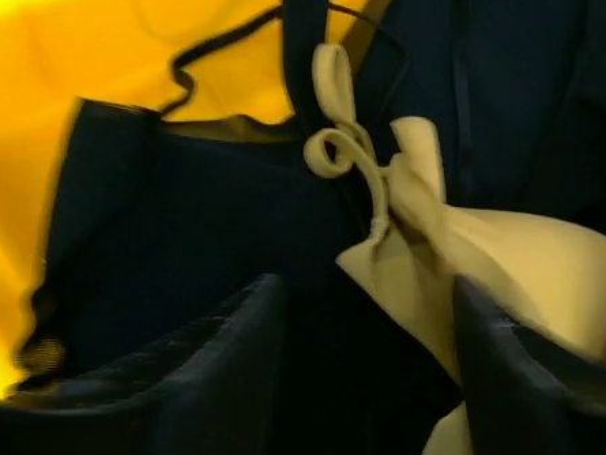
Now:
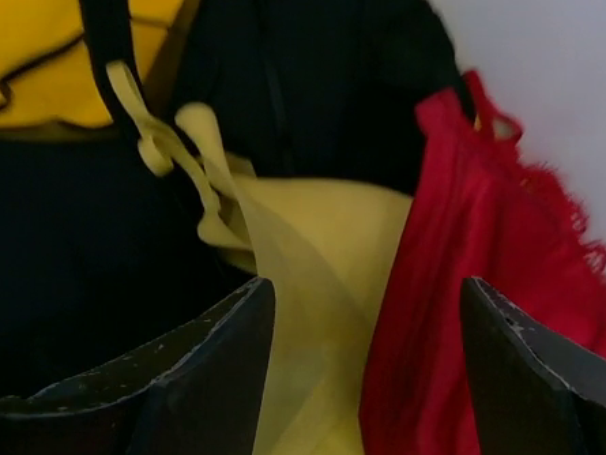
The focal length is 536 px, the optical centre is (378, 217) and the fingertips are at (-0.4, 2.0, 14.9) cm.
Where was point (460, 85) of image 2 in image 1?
out of view
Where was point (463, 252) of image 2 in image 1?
out of view
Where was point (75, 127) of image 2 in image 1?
[257, 124]
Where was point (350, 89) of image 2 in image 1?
[552, 103]
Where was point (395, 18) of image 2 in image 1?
out of view
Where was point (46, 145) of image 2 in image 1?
[232, 144]
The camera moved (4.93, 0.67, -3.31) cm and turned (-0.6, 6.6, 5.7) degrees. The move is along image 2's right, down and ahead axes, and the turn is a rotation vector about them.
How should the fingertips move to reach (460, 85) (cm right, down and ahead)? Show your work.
Match in image 1: out of view, so can't triangulate
Estimated depth ≈ 24.6 cm
Right of the camera = (x − centre x) × depth / focal length = (460 − 378) × 24.6 / 536 = 3.8 cm
Down from the camera = (y − centre y) × depth / focal length = (85 − 217) × 24.6 / 536 = -6.1 cm
Offset = (right, down, depth) − fingertips = (3.8, -6.1, 24.6) − (-0.4, 2.0, 14.9) = (4.2, -8.1, 9.7) cm
Between the fingers? no
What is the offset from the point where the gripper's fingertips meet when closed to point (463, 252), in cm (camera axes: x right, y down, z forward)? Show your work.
Match in image 1: out of view, so can't triangulate
Estimated depth ≈ 18.1 cm
Right of the camera = (x − centre x) × depth / focal length = (463 − 378) × 18.1 / 536 = 2.9 cm
Down from the camera = (y − centre y) × depth / focal length = (252 − 217) × 18.1 / 536 = 1.2 cm
Offset = (right, down, depth) − fingertips = (2.9, 1.2, 18.1) − (-0.4, 2.0, 14.9) = (3.3, -0.8, 3.2) cm
Between the fingers? no
